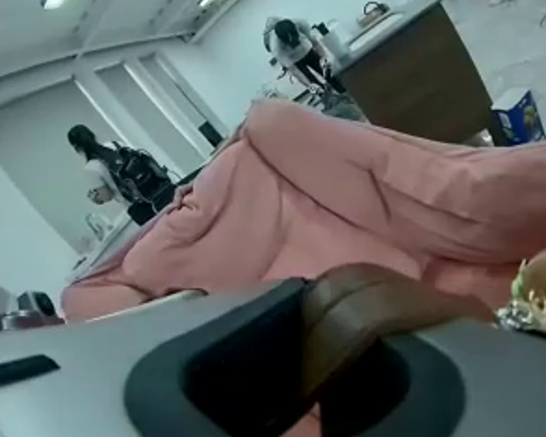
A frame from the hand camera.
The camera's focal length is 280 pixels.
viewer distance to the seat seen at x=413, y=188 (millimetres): 444
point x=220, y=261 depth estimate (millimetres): 533
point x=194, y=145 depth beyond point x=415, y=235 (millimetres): 3629
